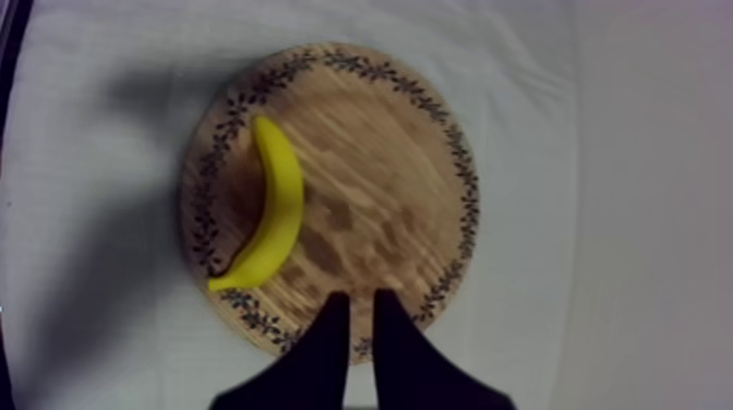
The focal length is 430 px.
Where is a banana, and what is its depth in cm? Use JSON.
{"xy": [273, 207], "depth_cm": 32.3}
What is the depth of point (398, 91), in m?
0.403
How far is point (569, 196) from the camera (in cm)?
54.8
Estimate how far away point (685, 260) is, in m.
0.429
